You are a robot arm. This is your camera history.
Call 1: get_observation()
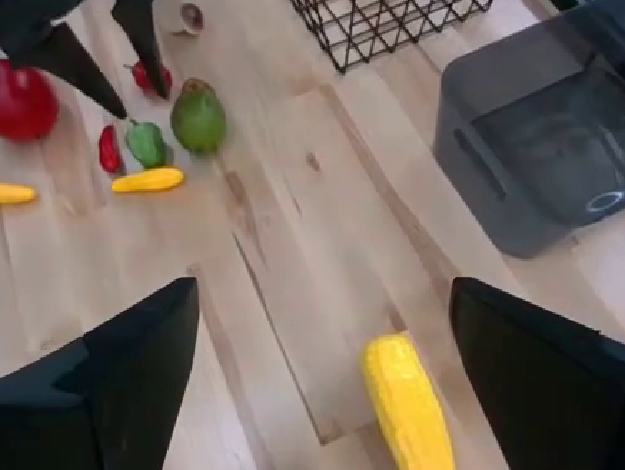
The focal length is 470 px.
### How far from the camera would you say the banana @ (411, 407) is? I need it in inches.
In camera coordinates, the banana @ (411, 407) has a depth of 11.2 inches.

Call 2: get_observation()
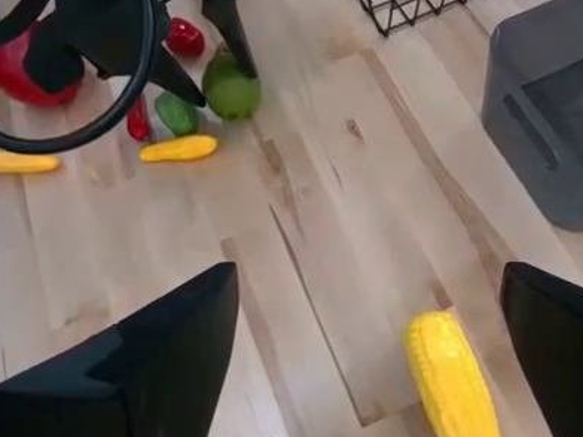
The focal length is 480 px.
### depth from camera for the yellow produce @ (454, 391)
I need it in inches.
As far as I can tell, the yellow produce @ (454, 391) is 10.6 inches from the camera.

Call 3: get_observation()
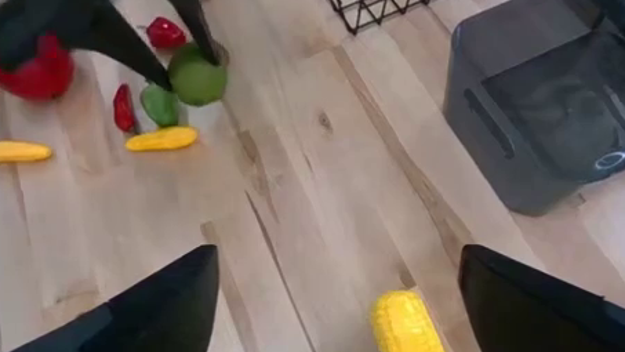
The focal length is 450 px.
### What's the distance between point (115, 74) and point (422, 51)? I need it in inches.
Point (422, 51) lies at a distance from point (115, 74) of about 11.2 inches.

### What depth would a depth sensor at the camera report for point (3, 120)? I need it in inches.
The estimated depth of point (3, 120) from the camera is 16.1 inches.

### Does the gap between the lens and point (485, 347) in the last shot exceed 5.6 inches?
No

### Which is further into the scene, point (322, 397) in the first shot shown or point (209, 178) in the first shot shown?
Of point (322, 397) in the first shot shown and point (209, 178) in the first shot shown, the camera is farther from point (209, 178) in the first shot shown.

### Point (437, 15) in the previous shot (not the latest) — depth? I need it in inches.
Along the camera's viewing axis, point (437, 15) in the previous shot (not the latest) is 16.0 inches out.

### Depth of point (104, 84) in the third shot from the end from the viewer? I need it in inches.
From where the picture was taken, point (104, 84) in the third shot from the end is about 12.5 inches away.

